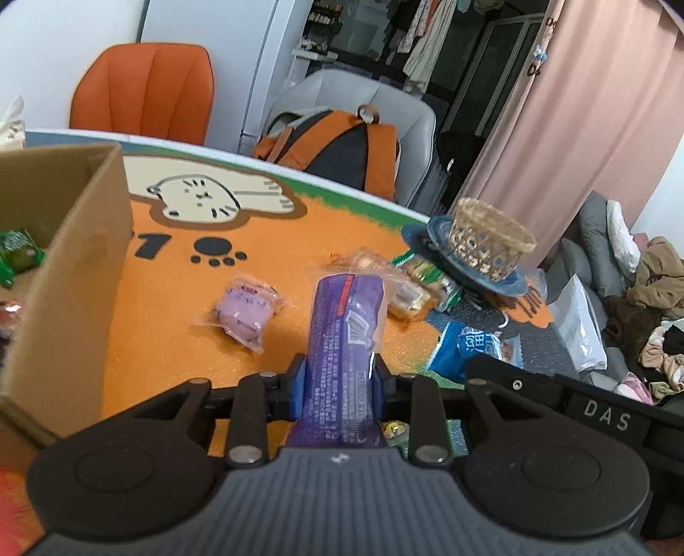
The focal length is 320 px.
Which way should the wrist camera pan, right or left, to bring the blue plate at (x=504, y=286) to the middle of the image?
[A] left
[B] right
[B] right

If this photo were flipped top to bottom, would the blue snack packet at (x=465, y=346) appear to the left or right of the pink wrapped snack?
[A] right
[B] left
[A] right

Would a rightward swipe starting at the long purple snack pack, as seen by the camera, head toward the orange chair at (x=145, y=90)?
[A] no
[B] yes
[A] no

